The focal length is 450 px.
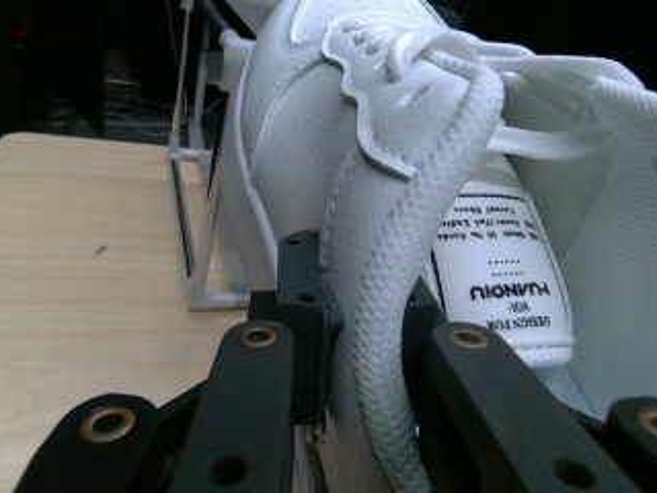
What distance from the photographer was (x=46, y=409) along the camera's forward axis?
9.54 inches

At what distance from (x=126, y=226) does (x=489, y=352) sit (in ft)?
1.274

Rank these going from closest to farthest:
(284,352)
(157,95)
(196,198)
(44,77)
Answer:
(284,352) < (196,198) < (44,77) < (157,95)

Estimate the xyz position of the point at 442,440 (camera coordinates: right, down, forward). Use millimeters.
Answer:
(17, 30, 70)

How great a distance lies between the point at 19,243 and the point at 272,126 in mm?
316

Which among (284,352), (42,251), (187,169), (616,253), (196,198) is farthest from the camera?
(187,169)

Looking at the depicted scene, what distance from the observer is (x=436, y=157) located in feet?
0.261

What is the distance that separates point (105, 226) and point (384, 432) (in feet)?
1.243

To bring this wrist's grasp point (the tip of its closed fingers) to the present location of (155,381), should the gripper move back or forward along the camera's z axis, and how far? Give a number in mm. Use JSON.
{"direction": "forward", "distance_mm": 164}

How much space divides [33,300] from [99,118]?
5.064ft

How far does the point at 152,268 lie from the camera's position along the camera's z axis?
0.362 meters

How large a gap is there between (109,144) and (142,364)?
0.332 meters

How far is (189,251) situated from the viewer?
1.239ft

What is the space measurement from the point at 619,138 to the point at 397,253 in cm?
6.1

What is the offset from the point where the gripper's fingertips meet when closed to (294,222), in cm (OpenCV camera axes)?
(-1.1, -1.4, 0.2)

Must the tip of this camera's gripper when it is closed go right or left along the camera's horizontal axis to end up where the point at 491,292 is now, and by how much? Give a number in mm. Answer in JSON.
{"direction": "right", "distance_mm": 35}

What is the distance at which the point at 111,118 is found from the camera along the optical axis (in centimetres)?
200.0

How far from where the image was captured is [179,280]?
359mm

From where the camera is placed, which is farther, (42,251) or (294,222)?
(42,251)

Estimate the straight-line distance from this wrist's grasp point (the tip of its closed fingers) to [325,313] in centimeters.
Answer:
3.3

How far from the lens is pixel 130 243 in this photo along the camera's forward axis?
379 mm

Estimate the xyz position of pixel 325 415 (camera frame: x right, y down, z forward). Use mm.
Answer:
(-1, 33, 86)

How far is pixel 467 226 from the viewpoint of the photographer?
0.109 metres

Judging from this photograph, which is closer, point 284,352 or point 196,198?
point 284,352

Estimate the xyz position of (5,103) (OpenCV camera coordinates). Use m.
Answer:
(-1.086, -0.480, 1.412)

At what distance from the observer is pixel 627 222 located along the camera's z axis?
0.330 ft

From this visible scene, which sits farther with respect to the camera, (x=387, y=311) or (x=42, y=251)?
(x=42, y=251)
